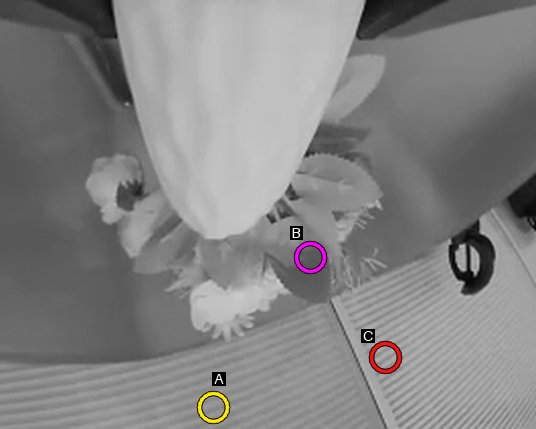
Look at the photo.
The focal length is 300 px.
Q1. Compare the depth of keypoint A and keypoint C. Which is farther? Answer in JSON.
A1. {"answer": "keypoint C"}

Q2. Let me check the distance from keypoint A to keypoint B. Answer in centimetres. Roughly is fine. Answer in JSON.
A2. {"answer_cm": 66}

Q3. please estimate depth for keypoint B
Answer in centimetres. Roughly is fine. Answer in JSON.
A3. {"answer_cm": 12}

